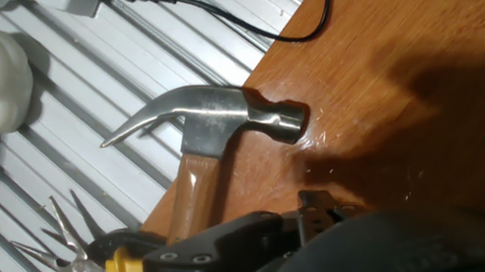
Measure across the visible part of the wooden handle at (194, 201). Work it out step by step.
Real span ≈ 2.6 cm
Opposite edges: (175, 198), (212, 205)
Span in pixels = √((212 - 175)² + (205 - 198)²) = 38 px
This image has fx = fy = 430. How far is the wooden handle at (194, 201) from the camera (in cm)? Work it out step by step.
Depth = focal length × real span / span in pixels = 430 × 2.6 / 38 = 29.4 cm
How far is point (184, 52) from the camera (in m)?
0.35
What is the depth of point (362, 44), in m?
0.32
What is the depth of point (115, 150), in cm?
35.8
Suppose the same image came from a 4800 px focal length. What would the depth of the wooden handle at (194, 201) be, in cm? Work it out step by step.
Depth = focal length × real span / span in pixels = 4800 × 2.6 / 38 = 328.4 cm
